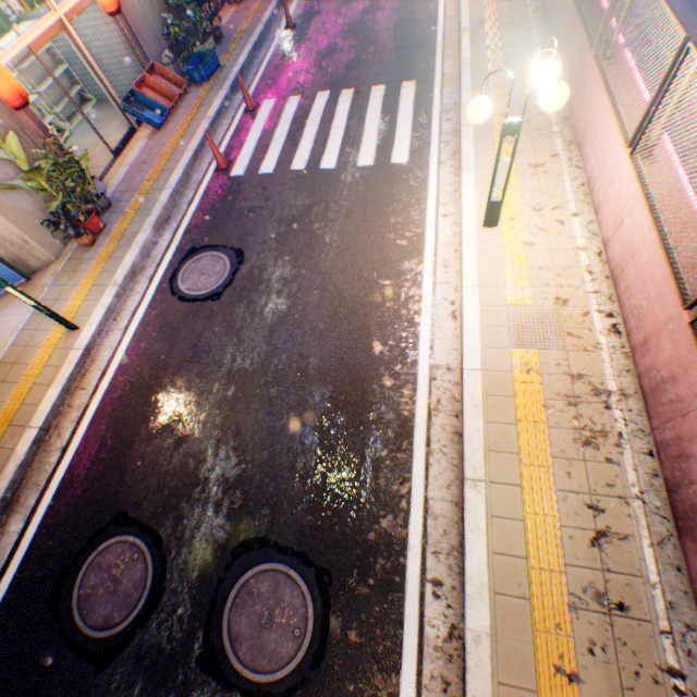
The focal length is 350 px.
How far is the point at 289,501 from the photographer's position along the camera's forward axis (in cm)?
440

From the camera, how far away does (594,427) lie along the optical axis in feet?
13.1

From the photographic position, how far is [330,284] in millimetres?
5988

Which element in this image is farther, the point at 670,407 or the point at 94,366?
the point at 94,366

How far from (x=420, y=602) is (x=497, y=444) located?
1881 millimetres

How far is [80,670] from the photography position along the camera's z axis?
154 inches

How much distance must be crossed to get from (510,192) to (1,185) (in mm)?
8967

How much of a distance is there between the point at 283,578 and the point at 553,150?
7988mm

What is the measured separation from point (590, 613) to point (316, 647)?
2706mm

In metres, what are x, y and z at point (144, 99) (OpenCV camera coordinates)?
(-5.41, -6.59, 9.23)

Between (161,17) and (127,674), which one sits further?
(161,17)

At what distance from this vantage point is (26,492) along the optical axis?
509 centimetres

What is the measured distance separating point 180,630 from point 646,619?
473 cm

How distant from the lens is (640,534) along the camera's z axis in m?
3.46

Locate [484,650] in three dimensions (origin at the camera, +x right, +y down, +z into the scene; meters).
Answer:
(1.27, 2.82, 3.25)

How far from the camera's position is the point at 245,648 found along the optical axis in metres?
3.75

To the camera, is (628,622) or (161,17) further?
(161,17)

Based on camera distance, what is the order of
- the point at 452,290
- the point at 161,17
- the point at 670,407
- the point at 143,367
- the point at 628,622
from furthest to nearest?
the point at 161,17 → the point at 143,367 → the point at 452,290 → the point at 670,407 → the point at 628,622

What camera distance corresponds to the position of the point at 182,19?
10922 mm

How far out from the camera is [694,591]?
10.3 ft

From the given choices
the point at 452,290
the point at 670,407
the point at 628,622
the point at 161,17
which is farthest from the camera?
the point at 161,17

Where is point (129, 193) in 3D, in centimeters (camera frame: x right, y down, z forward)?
(-511, -361, 812)

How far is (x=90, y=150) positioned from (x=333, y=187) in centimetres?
736
